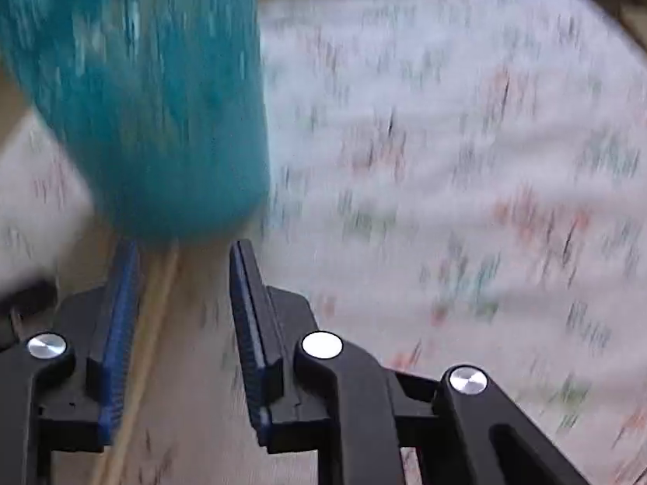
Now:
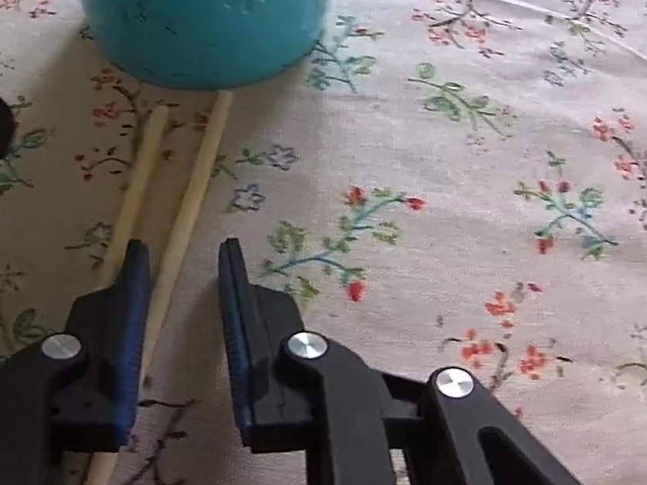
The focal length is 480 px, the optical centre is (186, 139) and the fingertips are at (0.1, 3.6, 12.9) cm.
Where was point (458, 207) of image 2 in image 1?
[367, 301]
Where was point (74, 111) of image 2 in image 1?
[94, 273]
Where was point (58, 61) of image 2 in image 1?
[81, 238]
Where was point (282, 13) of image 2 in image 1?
[230, 179]
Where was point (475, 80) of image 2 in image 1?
[387, 198]
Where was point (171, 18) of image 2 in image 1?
[148, 195]
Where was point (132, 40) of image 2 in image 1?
[124, 214]
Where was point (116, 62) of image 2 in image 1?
[117, 230]
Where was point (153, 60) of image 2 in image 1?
[142, 231]
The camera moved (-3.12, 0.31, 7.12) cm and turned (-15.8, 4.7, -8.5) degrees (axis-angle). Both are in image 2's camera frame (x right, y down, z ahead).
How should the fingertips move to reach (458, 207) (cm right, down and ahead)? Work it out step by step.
In image 1: (367, 301)
Lens distortion: too large to triangulate
Depth by eye ≈ 13.0 cm
Right of the camera ≈ 8.4 cm
Down from the camera ≈ 2.1 cm
From the fingertips = (right, down, depth) − fingertips = (8.4, 2.1, 13.0) − (0.1, 3.6, 12.9) = (8.3, -1.5, 0.1) cm
Between the fingers? no
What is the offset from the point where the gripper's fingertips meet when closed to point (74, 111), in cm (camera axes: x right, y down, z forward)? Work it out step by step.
In image 1: (94, 273)
Lens distortion: too large to triangulate
Depth by eye ≈ 17.1 cm
Right of the camera = (x − centre x) × depth ÷ focal length = (74 − 186) × 17.1 ÷ 480 = -4.0 cm
Down from the camera = (y − centre y) × depth ÷ focal length = (111 − 139) × 17.1 ÷ 480 = -1.0 cm
From the fingertips = (right, down, depth) − fingertips = (-4.0, -1.0, 17.1) − (0.1, 3.6, 12.9) = (-4.1, -4.6, 4.2) cm
Between the fingers? no
